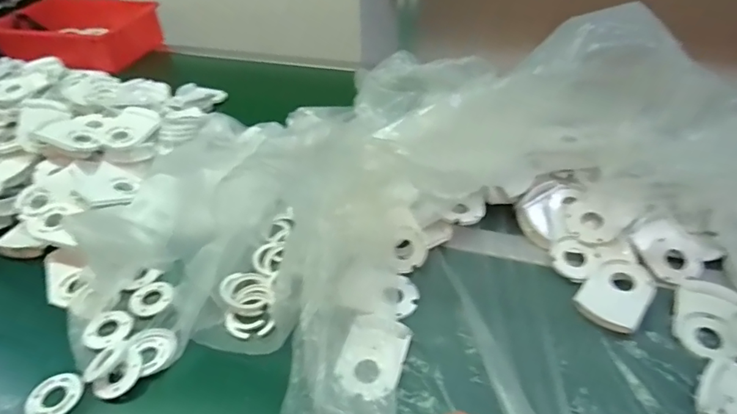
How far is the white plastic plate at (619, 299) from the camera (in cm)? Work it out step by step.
Edges: (635, 263), (602, 326)
Physical size ~ 7.2 cm
Size in pixels = sqrt((635 - 602)**2 + (326 - 263)**2) = 71 px
Focal length ~ 480 px
Distance = focal length * physical size / size in pixels = 480 * 7.2 / 71 = 48.7 cm
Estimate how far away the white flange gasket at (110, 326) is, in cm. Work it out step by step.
Edges: (82, 342), (133, 318)
Physical size ~ 5.8 cm
Size in pixels = sqrt((133 - 82)**2 + (342 - 318)**2) = 56 px
Distance = focal length * physical size / size in pixels = 480 * 5.8 / 56 = 49.7 cm
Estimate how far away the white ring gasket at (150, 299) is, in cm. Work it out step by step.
Edges: (129, 310), (173, 287)
Physical size ~ 5.3 cm
Size in pixels = sqrt((173 - 129)**2 + (310 - 287)**2) = 50 px
Distance = focal length * physical size / size in pixels = 480 * 5.3 / 50 = 50.9 cm
